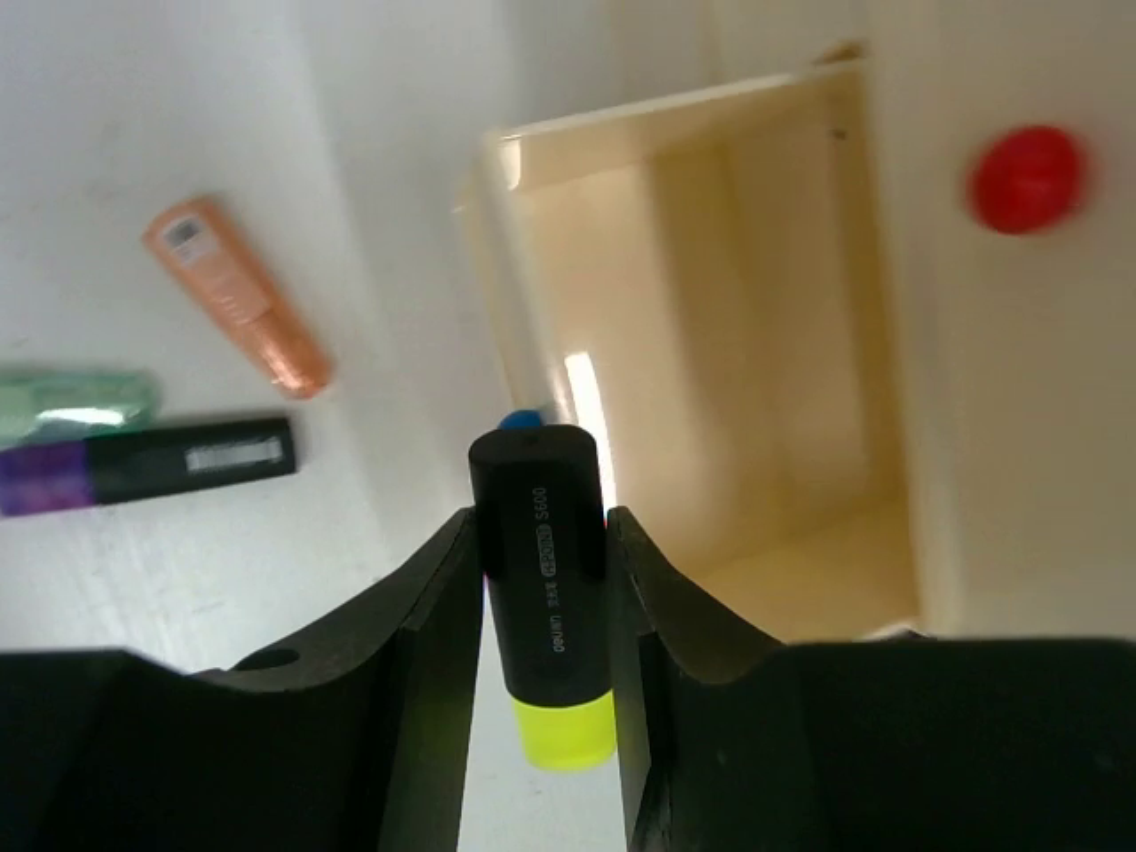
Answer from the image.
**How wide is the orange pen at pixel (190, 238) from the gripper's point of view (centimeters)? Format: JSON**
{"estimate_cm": 2.7}

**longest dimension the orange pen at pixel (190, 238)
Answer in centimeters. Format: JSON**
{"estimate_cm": 8.4}

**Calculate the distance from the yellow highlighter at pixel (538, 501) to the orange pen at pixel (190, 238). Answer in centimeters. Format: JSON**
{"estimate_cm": 20.3}

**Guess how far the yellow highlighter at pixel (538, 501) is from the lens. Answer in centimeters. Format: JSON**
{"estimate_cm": 13.0}

